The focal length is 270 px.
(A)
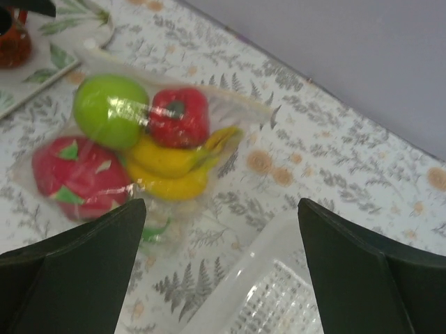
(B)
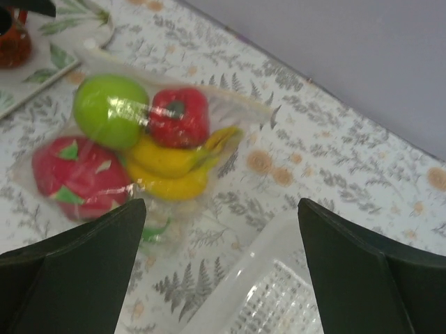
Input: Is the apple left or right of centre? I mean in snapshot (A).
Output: left
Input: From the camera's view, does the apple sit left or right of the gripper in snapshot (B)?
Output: left
